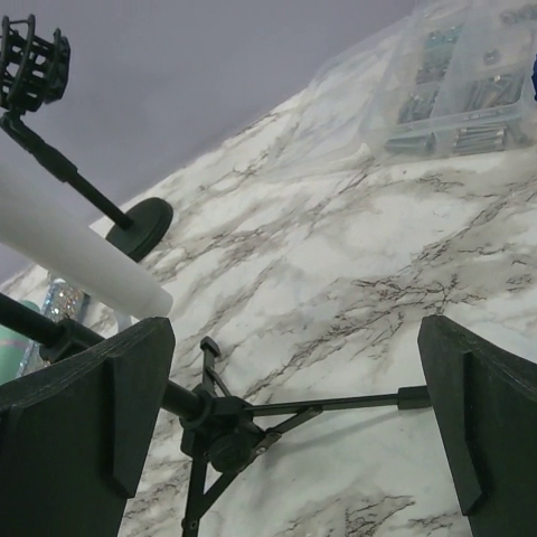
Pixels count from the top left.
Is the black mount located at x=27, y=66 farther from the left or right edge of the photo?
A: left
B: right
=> B
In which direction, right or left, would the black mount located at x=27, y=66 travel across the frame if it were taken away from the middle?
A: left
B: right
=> A
